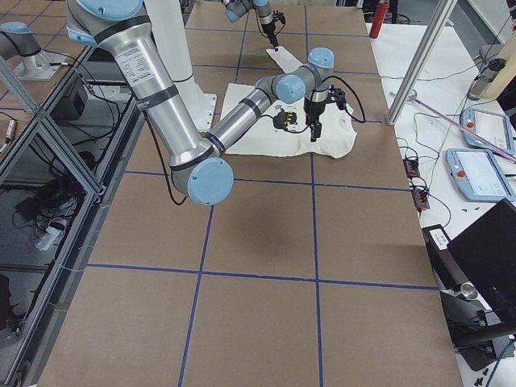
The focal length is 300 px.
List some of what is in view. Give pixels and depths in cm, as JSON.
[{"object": "reacher grabber stick", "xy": [414, 97], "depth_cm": 170.0}, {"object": "black box under rack", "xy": [70, 106], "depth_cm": 240.7}, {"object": "black monitor", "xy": [482, 259], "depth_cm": 88.2}, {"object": "red cylinder bottle", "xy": [381, 12], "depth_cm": 196.3}, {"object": "grey aluminium frame post", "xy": [417, 69], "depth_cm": 118.5}]
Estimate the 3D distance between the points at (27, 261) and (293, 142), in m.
1.732
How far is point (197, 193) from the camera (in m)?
0.682
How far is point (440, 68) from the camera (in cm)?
187.9
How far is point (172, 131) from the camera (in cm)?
65.5
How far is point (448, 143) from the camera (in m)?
1.511
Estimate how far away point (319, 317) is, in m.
0.937
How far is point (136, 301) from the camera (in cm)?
96.1
